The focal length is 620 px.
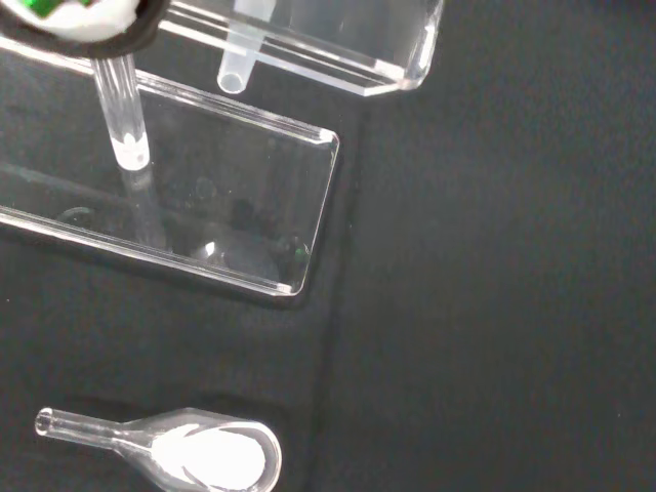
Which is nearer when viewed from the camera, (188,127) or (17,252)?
(17,252)

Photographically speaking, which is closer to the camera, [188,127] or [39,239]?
[39,239]

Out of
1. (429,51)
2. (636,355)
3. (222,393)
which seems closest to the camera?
(429,51)

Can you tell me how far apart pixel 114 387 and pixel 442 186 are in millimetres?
200

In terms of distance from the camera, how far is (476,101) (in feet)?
1.23

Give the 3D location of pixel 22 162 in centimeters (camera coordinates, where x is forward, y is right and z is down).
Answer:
(30.6, -15.0, -4.1)

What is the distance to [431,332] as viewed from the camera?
1.068ft

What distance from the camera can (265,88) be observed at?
348 millimetres

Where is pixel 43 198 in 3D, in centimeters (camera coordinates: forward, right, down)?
(30.3, -13.8, -2.3)

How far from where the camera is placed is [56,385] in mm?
282

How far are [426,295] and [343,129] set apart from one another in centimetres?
10.3

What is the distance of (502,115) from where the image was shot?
375mm

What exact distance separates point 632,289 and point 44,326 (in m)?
0.31

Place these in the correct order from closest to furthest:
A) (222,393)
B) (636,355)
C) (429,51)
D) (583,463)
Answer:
(429,51) < (222,393) < (583,463) < (636,355)

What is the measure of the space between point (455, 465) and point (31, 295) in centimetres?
21.7

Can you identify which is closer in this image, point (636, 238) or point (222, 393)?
point (222, 393)

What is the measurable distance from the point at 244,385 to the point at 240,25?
19.4 centimetres

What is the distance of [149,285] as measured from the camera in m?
0.30

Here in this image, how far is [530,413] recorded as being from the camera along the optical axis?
324mm

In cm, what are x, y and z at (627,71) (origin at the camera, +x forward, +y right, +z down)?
(40.6, 19.0, -11.3)

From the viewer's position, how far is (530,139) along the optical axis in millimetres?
374

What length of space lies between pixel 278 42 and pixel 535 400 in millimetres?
250

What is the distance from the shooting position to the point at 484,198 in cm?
35.6
